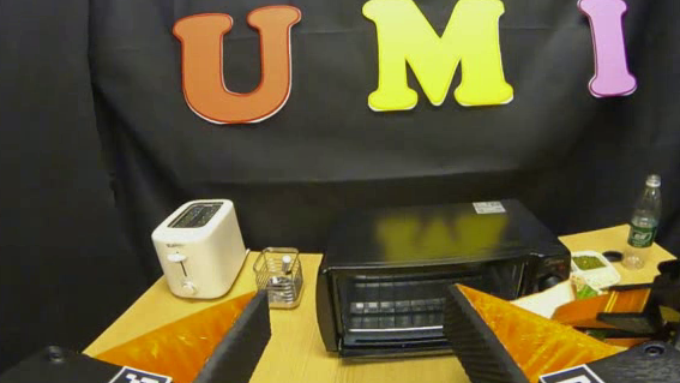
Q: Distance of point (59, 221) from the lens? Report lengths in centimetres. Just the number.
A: 70.8
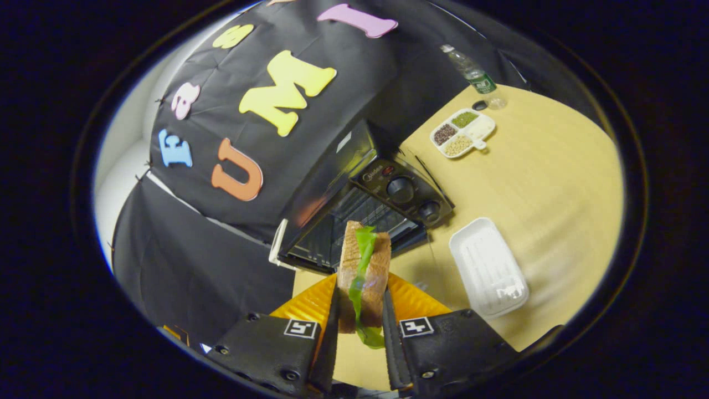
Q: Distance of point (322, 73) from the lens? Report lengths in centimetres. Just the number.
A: 44.0
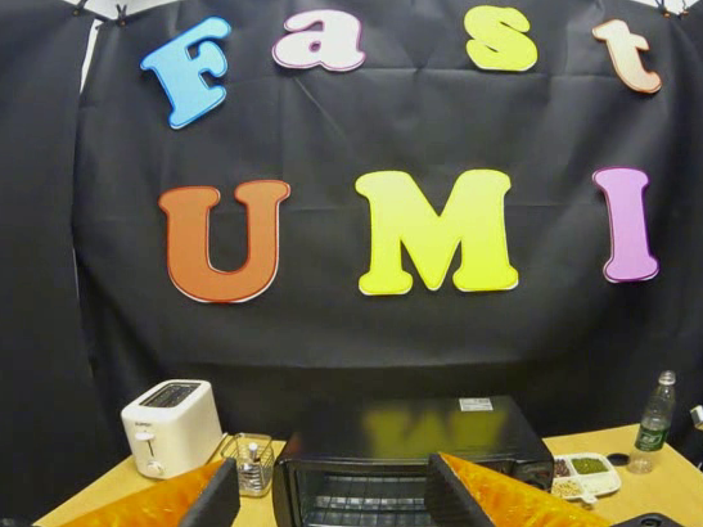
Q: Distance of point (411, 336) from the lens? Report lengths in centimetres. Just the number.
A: 77.9
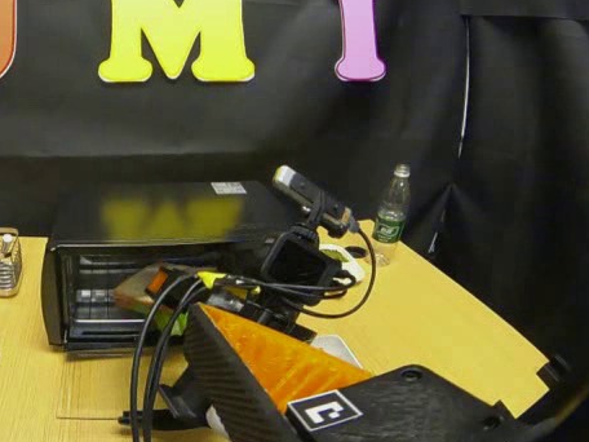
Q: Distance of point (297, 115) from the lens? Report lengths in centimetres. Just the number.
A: 87.6
